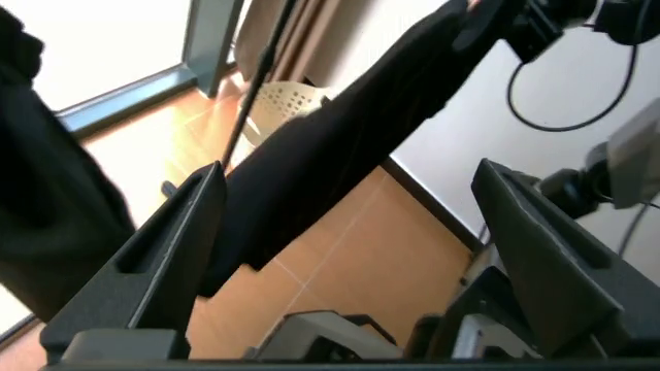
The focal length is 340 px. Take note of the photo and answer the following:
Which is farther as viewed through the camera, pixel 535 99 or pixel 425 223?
pixel 425 223

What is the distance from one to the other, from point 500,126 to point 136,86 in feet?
4.818

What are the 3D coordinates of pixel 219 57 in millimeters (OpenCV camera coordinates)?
(-433, -519, 1340)

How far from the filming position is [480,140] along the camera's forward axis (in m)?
1.432

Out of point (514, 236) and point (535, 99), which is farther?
point (535, 99)

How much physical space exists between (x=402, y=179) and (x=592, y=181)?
48.82 inches

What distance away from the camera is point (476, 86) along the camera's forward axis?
4.309 ft

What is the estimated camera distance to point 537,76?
1187 millimetres

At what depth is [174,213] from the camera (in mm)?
133

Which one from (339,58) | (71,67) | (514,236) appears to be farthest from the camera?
(339,58)

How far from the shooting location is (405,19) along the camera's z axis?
4.324 feet

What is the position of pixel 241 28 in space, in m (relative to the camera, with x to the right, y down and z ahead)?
(-0.357, -0.662, 1.398)

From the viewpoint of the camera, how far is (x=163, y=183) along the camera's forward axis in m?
1.210

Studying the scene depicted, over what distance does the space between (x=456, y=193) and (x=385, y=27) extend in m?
0.839

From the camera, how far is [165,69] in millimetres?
1430

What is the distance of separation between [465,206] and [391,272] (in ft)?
1.693

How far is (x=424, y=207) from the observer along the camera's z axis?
1794 mm

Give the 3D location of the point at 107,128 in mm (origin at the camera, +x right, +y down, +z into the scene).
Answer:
(-811, -215, 1232)

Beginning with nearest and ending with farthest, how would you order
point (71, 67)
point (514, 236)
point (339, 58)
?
point (514, 236), point (71, 67), point (339, 58)

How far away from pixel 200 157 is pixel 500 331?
1205 millimetres

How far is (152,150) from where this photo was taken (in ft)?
4.149

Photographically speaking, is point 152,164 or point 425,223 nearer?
point 152,164

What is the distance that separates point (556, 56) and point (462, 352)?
3.747ft
